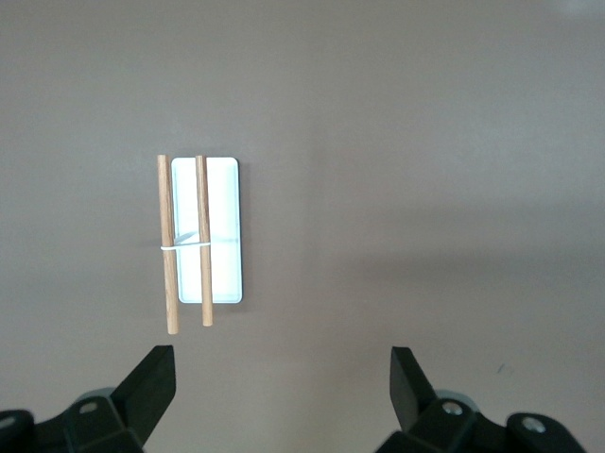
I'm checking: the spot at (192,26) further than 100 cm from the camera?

no

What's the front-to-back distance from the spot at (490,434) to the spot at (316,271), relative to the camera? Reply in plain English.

Taking the spot at (490,434) as the reference, the spot at (316,271) is farther away by 51.1 cm.

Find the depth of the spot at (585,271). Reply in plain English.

Seen from the camera, the spot at (585,271) lies at a depth of 60.6 cm.

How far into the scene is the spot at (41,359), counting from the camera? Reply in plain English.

The spot at (41,359) is at a depth of 64.0 cm.

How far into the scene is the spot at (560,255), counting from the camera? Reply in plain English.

Judging by eye, the spot at (560,255) is 60.3 cm from the camera.

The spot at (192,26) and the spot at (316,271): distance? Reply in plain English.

The vector from the spot at (192,26) to the spot at (316,271) has a length of 43.3 cm.

